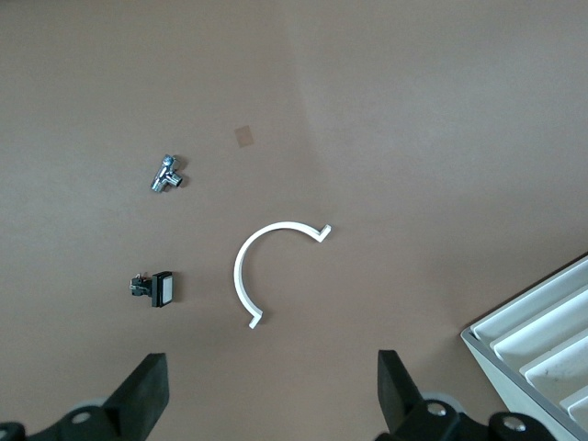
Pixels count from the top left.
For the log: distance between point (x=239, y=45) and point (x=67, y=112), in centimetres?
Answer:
Close to 28.6 cm.
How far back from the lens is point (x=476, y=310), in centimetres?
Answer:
56.1 cm or so.
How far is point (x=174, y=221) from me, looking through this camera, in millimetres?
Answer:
I'd estimate 558 mm.
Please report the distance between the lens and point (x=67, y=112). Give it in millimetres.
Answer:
The depth is 547 mm.
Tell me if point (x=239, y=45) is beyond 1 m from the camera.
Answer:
Nope
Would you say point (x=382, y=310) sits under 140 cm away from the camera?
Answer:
Yep
